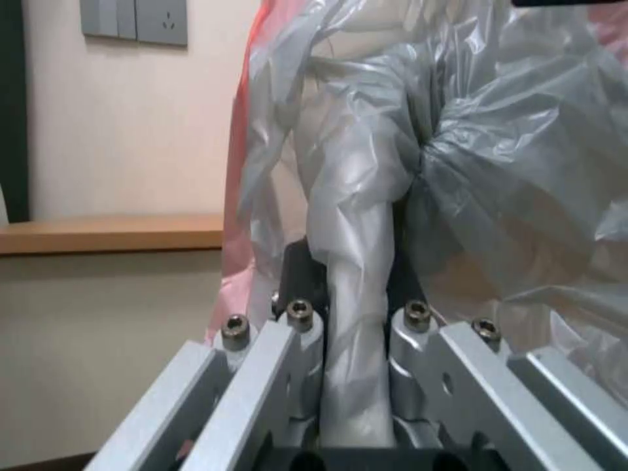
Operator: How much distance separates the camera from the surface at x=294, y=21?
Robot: About 5.4 inches from the camera.
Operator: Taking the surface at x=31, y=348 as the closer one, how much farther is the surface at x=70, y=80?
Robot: by 11.1 inches
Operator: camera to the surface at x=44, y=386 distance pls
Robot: Roughly 10.5 inches from the viewpoint.
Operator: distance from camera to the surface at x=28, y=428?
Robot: The depth is 10.5 inches.
